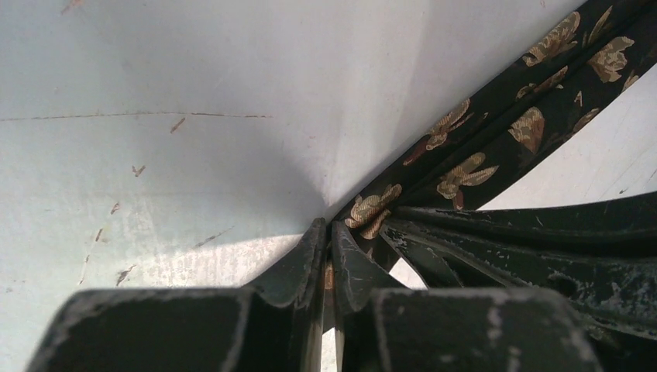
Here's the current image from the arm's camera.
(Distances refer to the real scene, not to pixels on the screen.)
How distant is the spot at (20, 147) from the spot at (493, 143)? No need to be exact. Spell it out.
Seven inches.
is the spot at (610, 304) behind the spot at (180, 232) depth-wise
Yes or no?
No.
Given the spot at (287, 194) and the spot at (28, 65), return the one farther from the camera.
The spot at (287, 194).
